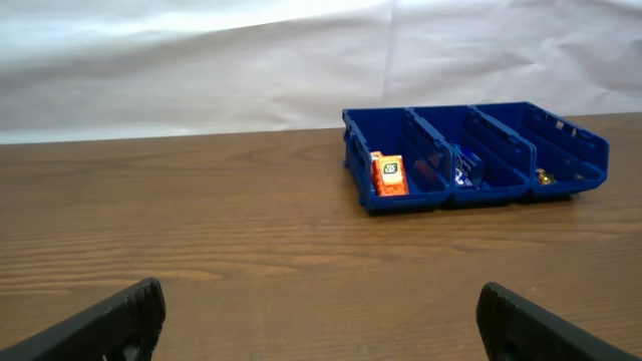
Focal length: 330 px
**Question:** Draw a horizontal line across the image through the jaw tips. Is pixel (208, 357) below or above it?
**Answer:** Pixel (208, 357) appears below the jaw tips in the image.

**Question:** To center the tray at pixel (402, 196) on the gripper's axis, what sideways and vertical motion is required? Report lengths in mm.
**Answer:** It's 85 mm right and 108 mm down in the gripper's frame.

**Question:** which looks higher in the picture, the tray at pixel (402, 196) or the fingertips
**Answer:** In the picture, the tray at pixel (402, 196) appears higher than the fingertips.

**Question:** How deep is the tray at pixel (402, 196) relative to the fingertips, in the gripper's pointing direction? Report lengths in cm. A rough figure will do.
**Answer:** Still 26 cm.

